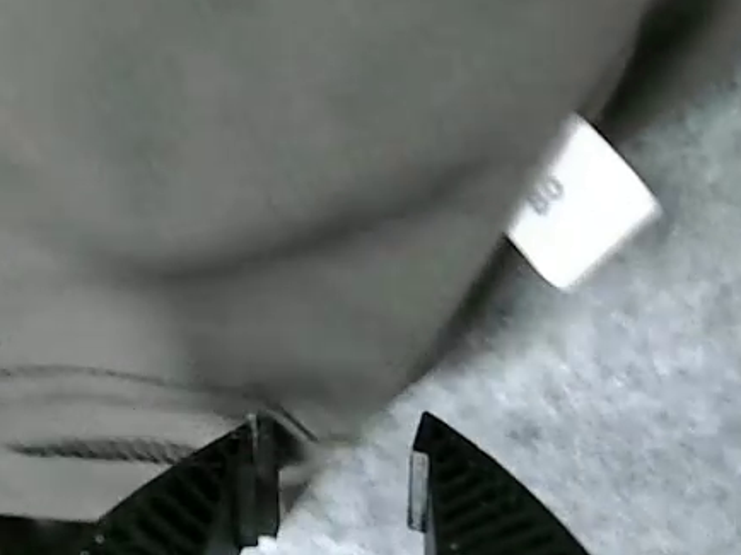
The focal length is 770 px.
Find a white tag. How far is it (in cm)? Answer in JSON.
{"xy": [581, 200], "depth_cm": 12.3}
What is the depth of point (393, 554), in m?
0.151
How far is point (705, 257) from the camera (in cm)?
12.5
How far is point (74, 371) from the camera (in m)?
0.140
